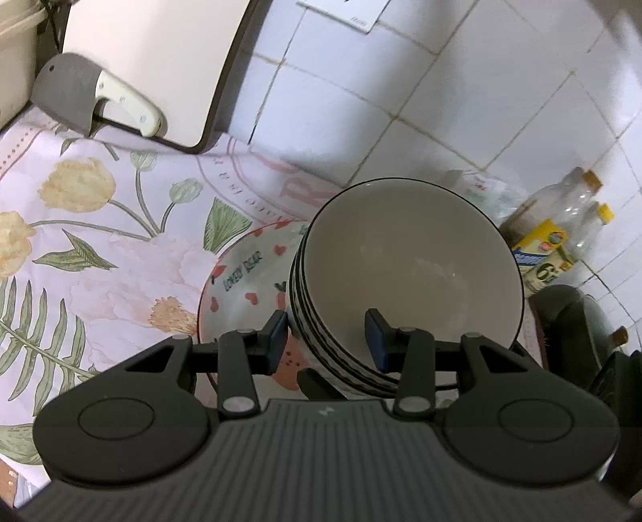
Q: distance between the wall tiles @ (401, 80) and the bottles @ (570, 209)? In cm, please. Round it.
31
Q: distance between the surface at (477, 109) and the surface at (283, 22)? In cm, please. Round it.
25
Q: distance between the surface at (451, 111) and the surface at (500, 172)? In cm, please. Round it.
12
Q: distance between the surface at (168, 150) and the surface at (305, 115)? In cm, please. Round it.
17
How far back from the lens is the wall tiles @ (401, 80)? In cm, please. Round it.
29
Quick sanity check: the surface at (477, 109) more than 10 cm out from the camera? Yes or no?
Yes
